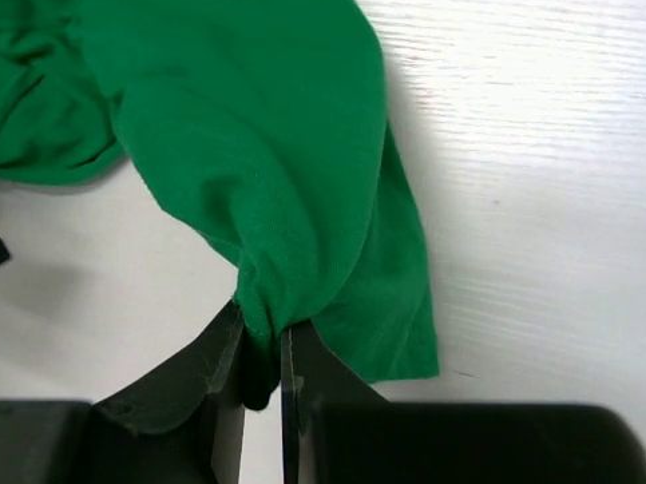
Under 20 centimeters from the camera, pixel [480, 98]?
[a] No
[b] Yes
a
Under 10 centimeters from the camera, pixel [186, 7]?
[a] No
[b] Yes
a
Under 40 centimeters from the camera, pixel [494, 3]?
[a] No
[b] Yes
b
